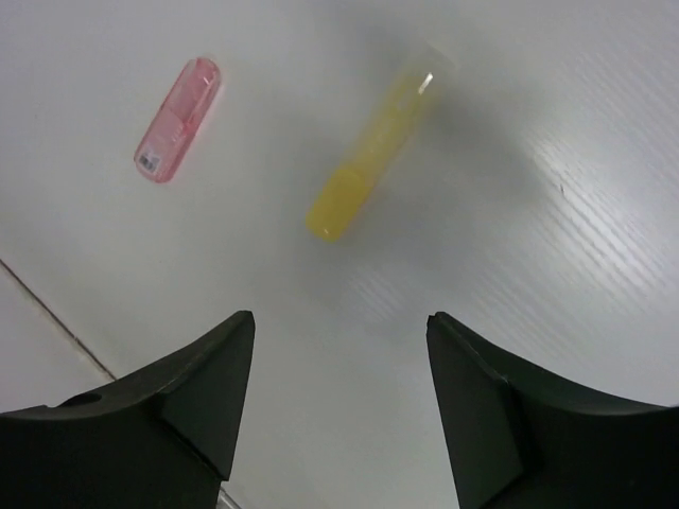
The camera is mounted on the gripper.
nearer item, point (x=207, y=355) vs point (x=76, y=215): Point (x=207, y=355)
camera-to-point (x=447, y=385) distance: 4.8 inches
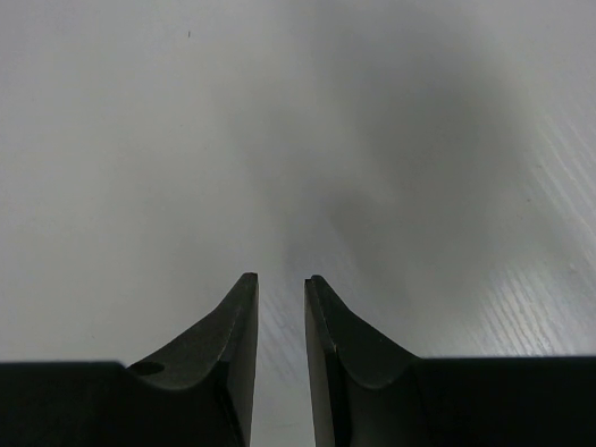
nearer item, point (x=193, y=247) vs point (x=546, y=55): Point (x=546, y=55)
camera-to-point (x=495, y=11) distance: 6.5 inches
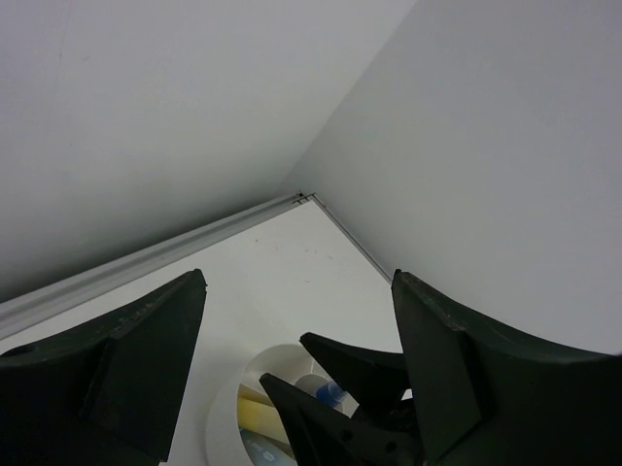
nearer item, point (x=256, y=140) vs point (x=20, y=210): Point (x=20, y=210)
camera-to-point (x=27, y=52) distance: 11.0 inches
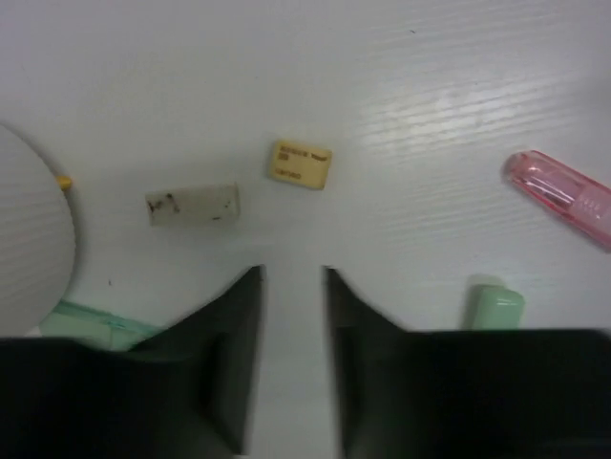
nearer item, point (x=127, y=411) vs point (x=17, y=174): Point (x=127, y=411)
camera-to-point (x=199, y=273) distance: 9.3 inches
